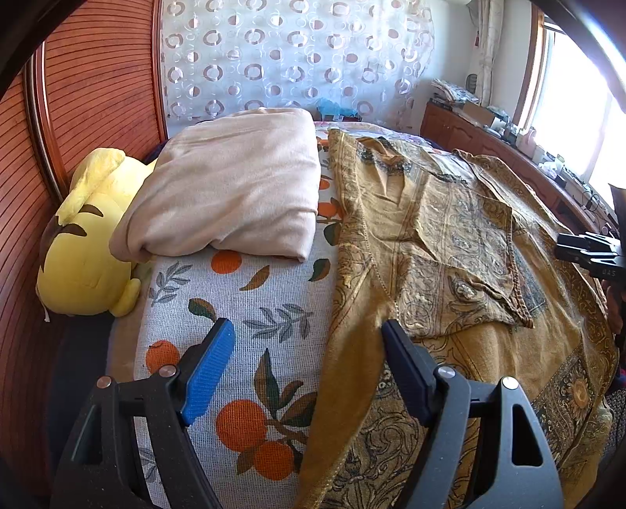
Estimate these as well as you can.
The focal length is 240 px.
### Distance of the surface at 500,376 from the lens?
Around 9.7 cm.

### Guess how far the surface at 175,104 is from the lens.
Around 135.1 cm.

### Does the surface at 413,266 or the surface at 313,78 sit farther from the camera?
The surface at 313,78.

